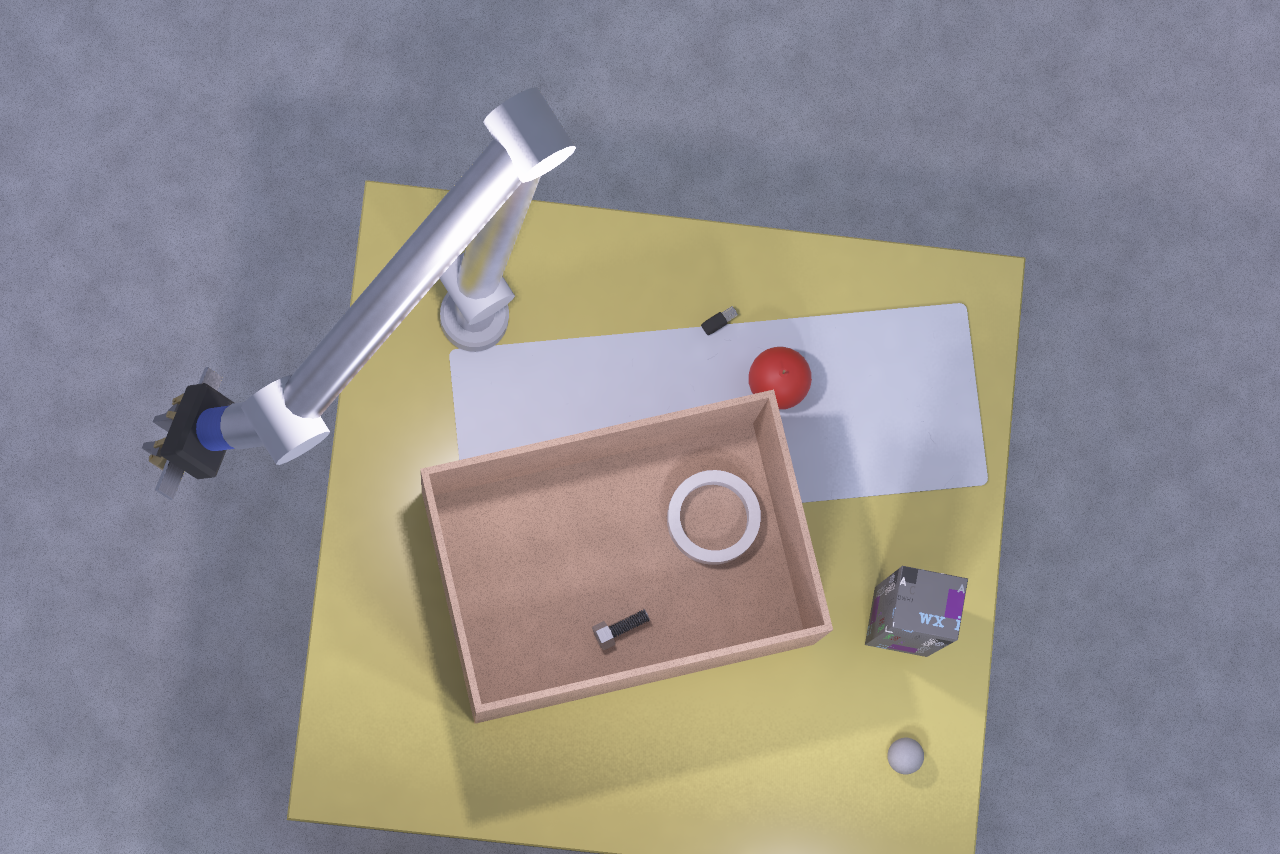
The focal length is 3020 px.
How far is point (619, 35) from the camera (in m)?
4.371
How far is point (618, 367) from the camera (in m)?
3.342
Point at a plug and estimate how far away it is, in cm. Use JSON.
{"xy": [718, 320], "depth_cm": 334.4}
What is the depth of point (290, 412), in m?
2.754
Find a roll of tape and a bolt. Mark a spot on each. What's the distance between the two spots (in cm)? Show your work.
Roll of tape: pixel (739, 491), depth ≈ 330.0 cm
Bolt: pixel (618, 628), depth ≈ 327.5 cm
Offset across the image ≈ 19.8 cm
Depth offset = 330.0 - 327.5 = 2.5 cm
Distance = sqrt(offset across the image^2 + depth offset^2) = sqrt(19.8^2 + 2.5^2) = 20.0 cm
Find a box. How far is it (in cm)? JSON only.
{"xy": [916, 611], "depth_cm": 311.3}
